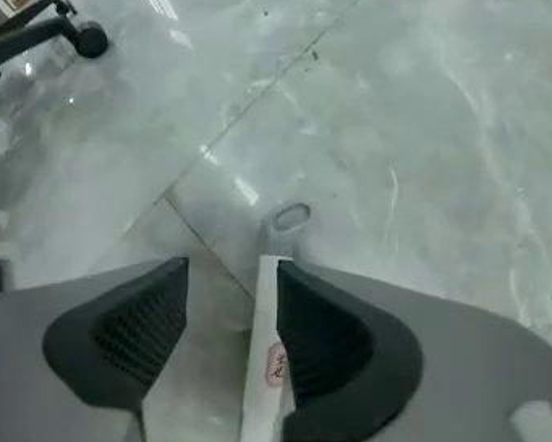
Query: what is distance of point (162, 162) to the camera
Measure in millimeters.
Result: About 216mm
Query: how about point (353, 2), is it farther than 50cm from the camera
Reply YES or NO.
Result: NO
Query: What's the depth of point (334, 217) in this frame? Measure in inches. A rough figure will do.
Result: About 7in
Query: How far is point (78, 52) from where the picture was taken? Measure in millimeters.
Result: About 260mm
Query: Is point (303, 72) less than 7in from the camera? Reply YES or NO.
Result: NO
